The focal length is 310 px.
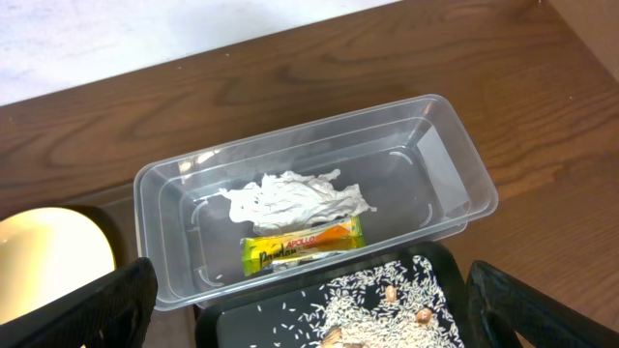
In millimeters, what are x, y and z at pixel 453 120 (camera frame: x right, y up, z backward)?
(148, 53, -316)

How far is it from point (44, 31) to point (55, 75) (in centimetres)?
7.7

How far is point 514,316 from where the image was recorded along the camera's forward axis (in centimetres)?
6.2

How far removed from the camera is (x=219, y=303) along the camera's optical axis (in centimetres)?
33.8

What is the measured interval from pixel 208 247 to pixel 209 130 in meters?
0.160

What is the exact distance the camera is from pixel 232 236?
0.365 meters

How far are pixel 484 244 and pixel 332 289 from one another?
0.187m

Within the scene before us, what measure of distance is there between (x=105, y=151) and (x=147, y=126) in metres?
0.062

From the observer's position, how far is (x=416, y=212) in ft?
1.239

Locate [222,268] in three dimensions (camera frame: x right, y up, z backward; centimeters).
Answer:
(-9.4, -10.8, -35.2)

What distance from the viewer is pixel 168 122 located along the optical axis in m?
0.432

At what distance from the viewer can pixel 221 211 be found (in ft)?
1.234

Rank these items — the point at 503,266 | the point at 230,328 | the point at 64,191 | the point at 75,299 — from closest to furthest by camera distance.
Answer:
the point at 75,299 < the point at 230,328 < the point at 503,266 < the point at 64,191

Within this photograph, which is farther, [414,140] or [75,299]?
[414,140]

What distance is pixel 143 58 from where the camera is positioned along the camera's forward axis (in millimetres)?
452

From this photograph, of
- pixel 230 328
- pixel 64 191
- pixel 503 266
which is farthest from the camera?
pixel 64 191

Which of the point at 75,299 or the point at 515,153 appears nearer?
the point at 75,299

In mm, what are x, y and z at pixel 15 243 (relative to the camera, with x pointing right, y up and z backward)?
(-335, -81, -358)

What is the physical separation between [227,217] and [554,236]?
39.0 centimetres

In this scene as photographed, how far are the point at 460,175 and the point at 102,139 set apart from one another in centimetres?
44.8

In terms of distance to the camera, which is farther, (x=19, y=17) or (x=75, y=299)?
(x=19, y=17)

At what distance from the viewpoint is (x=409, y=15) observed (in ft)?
1.655

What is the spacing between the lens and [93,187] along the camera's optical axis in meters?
0.396
